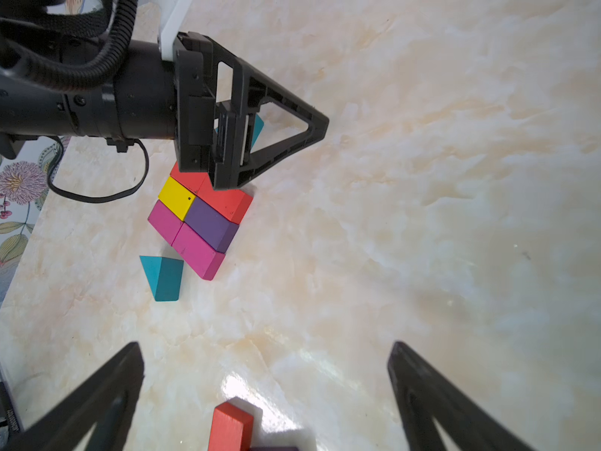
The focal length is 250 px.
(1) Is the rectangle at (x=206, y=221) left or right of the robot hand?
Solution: Left.
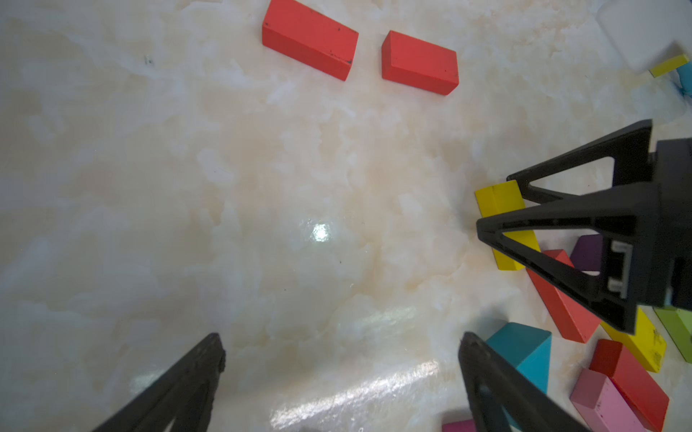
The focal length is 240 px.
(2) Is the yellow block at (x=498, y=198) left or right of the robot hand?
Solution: Right.
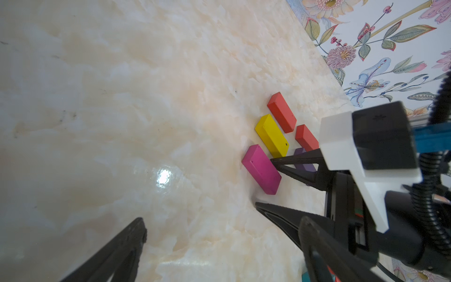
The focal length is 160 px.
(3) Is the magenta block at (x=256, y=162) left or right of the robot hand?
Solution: Right.
